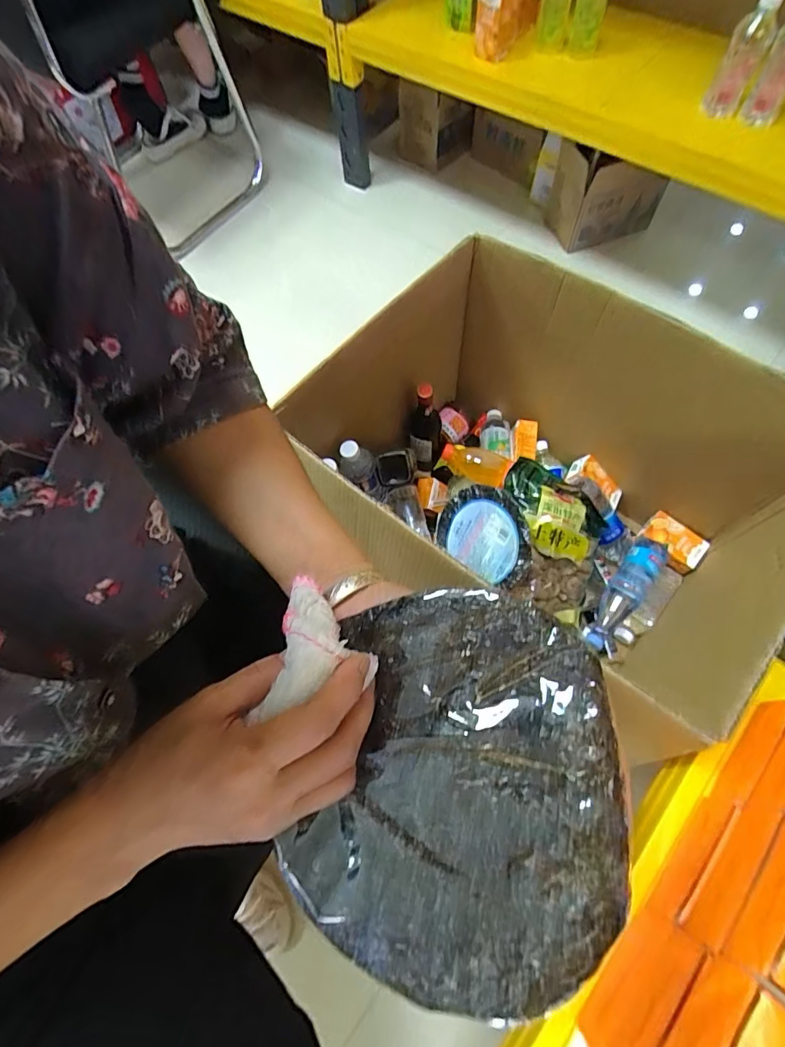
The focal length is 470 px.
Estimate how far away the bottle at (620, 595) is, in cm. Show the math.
Endpoints: (658, 542), (590, 646)
Real size ≈ 23.1 cm
Size in pixels = sqrt((658 - 590)^2 + (646 - 542)^2) = 124 px
Distance from the camera = focal length * real size / size in pixels = 470 * 23.1 / 124 = 87.6 cm
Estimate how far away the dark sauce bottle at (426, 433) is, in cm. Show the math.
Endpoints: (425, 383), (424, 473)
Real size ≈ 18.0 cm
Size in pixels = sqrt((425 - 424)^2 + (473 - 383)^2) = 90 px
Distance from the camera = focal length * real size / size in pixels = 470 * 18.0 / 90 = 94.0 cm
